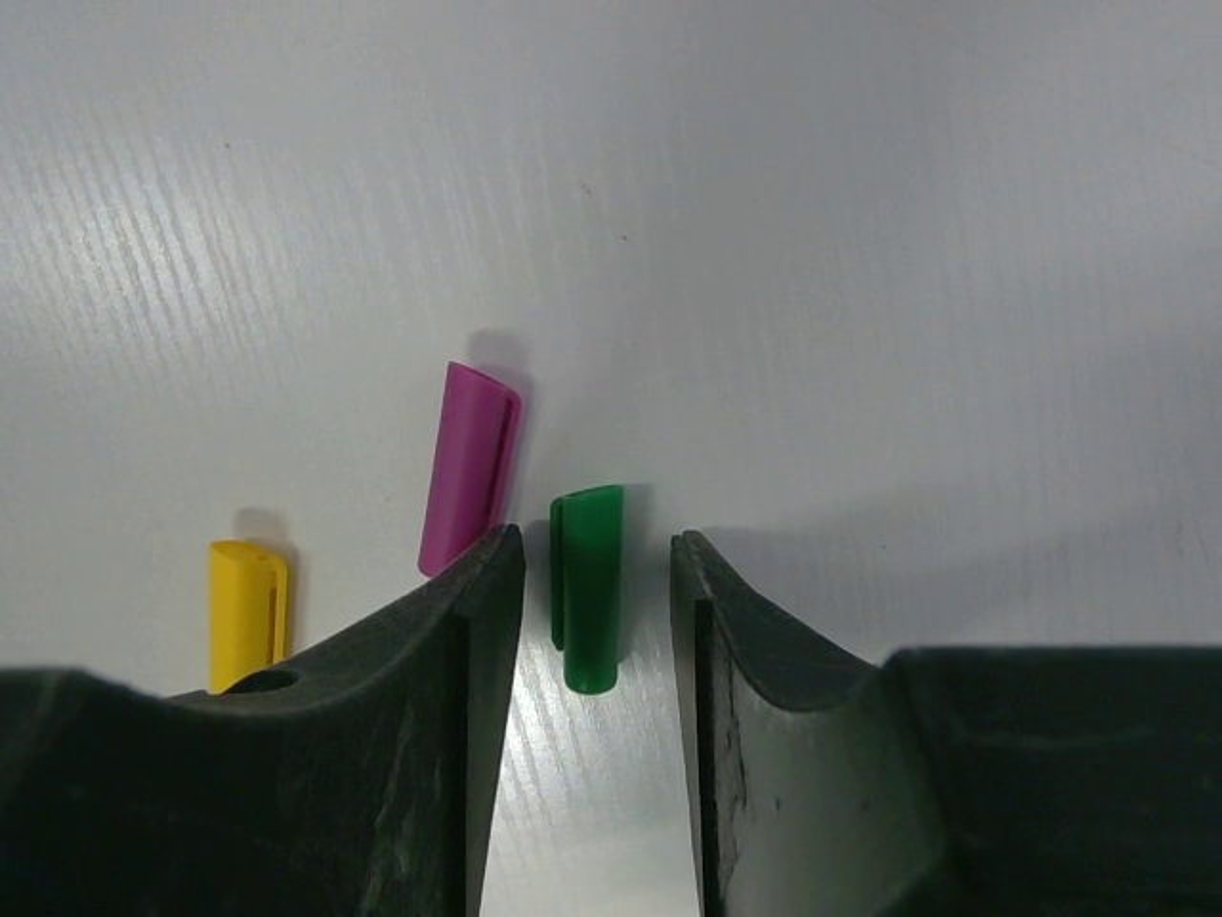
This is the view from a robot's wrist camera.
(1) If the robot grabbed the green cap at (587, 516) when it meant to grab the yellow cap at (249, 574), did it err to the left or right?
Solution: right
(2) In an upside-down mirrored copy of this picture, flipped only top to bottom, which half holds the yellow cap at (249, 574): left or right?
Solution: left
